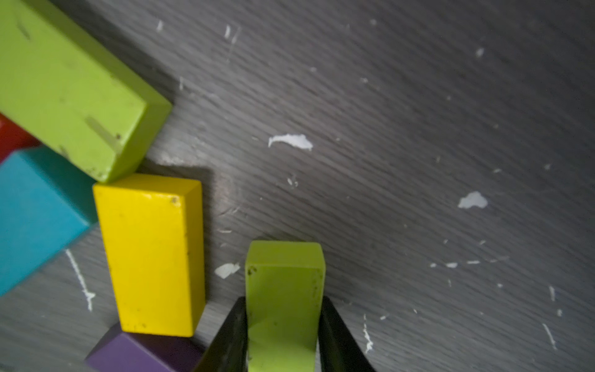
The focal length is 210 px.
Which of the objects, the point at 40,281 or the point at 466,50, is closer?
the point at 466,50

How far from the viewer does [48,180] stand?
0.068 meters

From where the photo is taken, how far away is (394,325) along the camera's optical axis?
0.102m

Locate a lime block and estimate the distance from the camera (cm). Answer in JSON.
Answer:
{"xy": [285, 282], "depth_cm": 7.8}

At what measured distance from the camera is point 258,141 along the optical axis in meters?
0.076

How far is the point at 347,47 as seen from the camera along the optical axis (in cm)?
6.6

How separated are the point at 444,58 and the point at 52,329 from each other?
207mm

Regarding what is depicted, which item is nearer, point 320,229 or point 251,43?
point 251,43

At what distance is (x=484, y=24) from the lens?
63 mm

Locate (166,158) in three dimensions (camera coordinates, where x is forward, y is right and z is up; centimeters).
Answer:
(7.8, -4.5, 1.0)

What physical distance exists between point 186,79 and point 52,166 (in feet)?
0.173

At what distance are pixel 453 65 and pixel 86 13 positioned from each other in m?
0.117

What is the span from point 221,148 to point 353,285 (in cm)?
7.9

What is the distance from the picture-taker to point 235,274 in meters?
0.094

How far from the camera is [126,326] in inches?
3.34

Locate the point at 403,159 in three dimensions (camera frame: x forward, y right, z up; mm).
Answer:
(77, 43, 10)

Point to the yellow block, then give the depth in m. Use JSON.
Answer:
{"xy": [151, 254], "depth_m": 0.073}

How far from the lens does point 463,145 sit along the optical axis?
0.074 m
